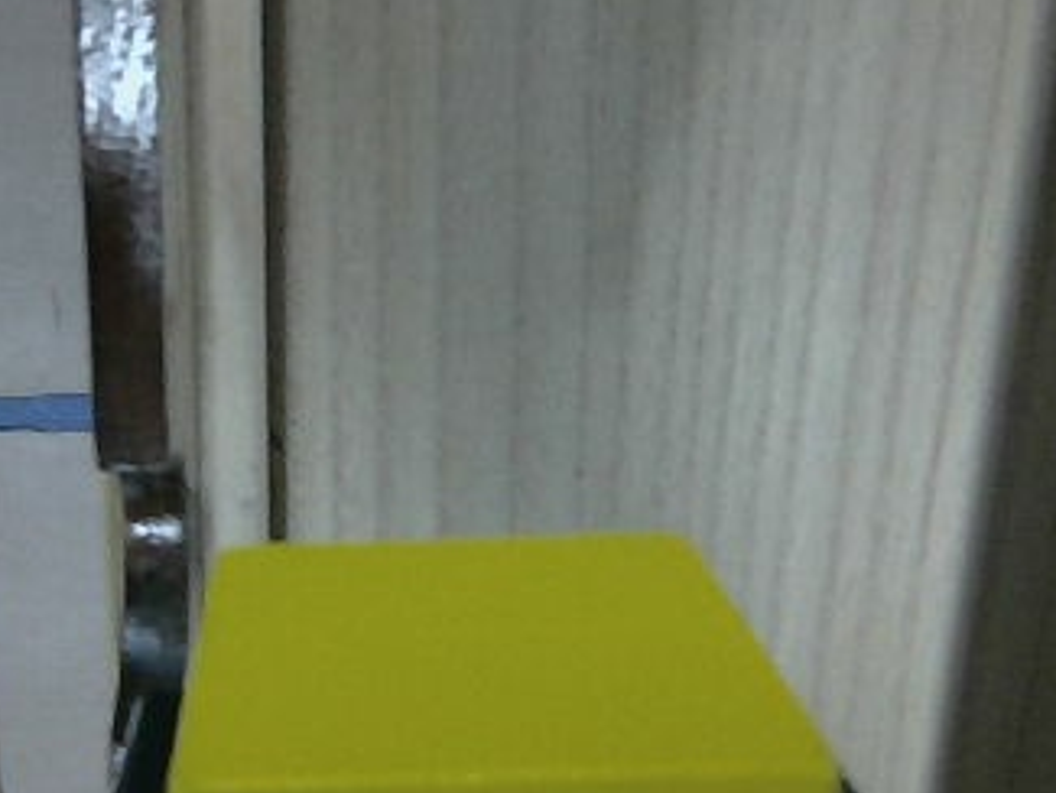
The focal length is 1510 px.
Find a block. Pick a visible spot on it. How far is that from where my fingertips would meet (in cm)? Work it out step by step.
Where the fingertips would meet: pixel (463, 774), depth ≈ 16.0 cm
Block: pixel (485, 771), depth ≈ 11.0 cm
Ahead = object depth − fingertip depth = 11.0 − 16.0 = -5.0 cm
Right of the fingertips ≈ -0.2 cm
Down from the fingertips ≈ -1.8 cm
Total distance = √(ahead² + right² + down²) = √((-5.0)² + (-0.2)² + (-1.8)²) = 5.3 cm
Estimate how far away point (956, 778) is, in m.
0.279
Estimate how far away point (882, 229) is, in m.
0.252
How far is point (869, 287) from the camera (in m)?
0.255
